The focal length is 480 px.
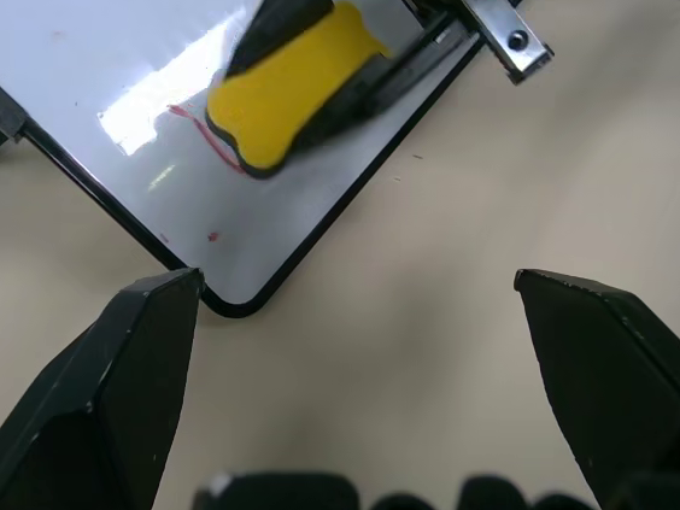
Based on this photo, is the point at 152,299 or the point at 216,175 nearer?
the point at 152,299

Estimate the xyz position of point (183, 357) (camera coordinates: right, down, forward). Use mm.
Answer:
(-31, 20, 93)

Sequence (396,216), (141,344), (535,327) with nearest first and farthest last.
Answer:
(141,344) → (535,327) → (396,216)

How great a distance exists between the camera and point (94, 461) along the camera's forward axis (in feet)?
0.20

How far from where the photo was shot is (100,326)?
69mm

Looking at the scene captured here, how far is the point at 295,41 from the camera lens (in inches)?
6.57

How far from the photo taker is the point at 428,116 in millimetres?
227

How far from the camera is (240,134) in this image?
0.516ft

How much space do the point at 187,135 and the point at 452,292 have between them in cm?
11.4

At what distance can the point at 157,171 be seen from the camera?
6.47 inches

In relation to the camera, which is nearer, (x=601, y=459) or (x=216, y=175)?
(x=601, y=459)

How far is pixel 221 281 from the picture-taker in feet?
0.57

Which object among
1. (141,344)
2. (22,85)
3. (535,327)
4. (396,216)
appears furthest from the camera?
(396,216)

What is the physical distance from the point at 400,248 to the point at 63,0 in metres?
0.15

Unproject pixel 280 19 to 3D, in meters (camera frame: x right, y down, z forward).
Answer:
(-0.020, -0.080, 0.159)

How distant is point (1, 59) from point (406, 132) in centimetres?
15.7

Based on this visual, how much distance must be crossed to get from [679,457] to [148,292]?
0.08 m

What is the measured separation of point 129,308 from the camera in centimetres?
7.2

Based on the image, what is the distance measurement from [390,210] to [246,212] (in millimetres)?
61

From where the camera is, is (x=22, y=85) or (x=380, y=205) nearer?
(x=22, y=85)

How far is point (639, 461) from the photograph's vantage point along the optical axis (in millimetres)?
69

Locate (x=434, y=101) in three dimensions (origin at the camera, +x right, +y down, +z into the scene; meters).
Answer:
(0.046, -0.074, 0.230)

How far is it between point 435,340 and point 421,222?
5.2 centimetres
